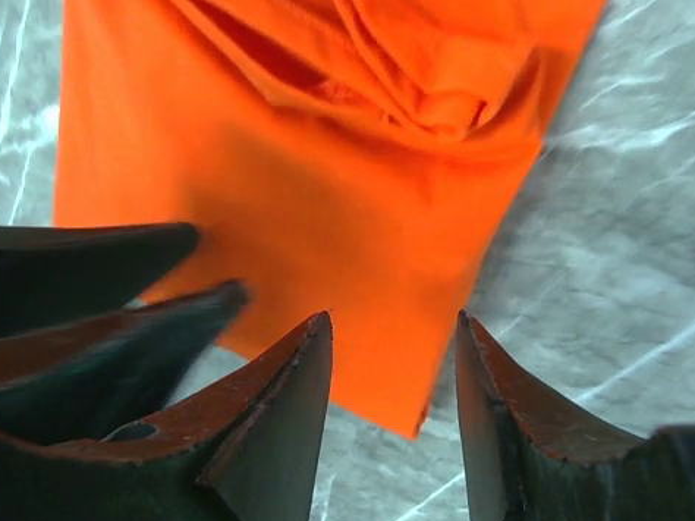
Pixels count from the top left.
The remaining forward travel before the fingers are even with the orange cloth at column 327, row 85 is 8.0 cm.
The side of the gripper that the orange cloth at column 327, row 85 is on is the left.
